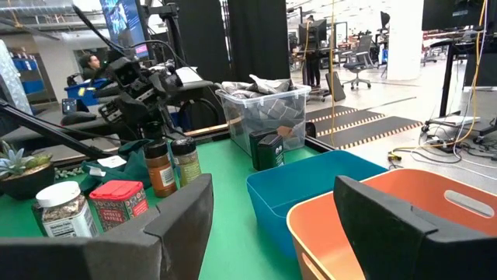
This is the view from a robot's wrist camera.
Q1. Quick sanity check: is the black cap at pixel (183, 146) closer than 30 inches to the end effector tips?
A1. yes

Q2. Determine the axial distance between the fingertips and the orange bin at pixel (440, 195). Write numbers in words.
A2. six inches

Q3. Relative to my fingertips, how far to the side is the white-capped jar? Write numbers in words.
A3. left: ten inches

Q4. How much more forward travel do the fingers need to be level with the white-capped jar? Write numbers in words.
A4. seven inches

